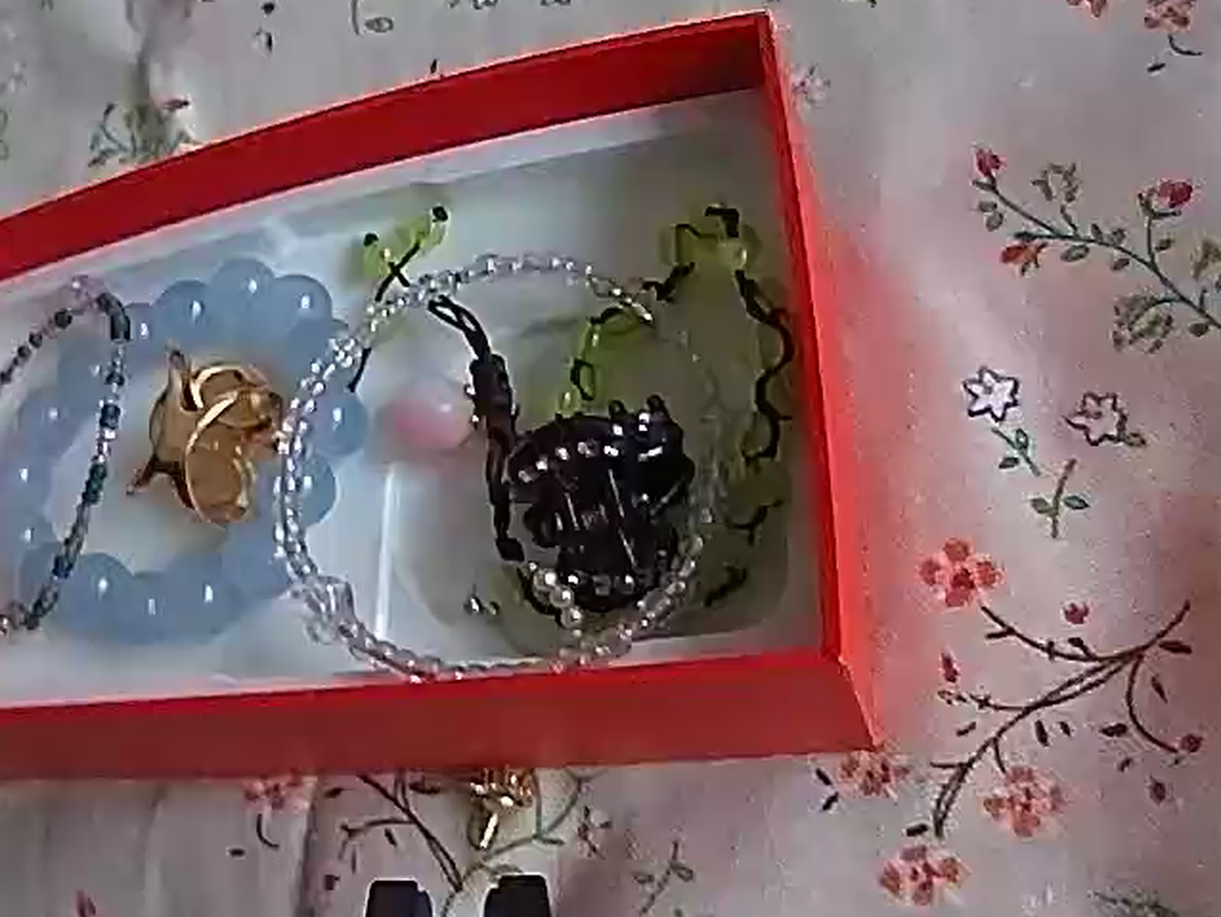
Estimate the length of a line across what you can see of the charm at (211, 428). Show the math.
Actual size ≈ 2.4 cm
Edges: (184, 505), (235, 363)
Size in the image = √((235 - 184)² + (505 - 363)²) = 151 px
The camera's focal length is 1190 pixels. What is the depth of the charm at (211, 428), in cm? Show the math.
Distance from the camera = focal length × actual size / size in the image = 1190 × 2.4 / 151 = 18.9 cm
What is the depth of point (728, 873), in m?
0.169
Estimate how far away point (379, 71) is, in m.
0.245
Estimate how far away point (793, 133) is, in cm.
13.9
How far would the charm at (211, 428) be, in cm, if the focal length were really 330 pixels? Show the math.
Distance from the camera = focal length × actual size / size in the image = 330 × 2.4 / 151 = 5.2 cm
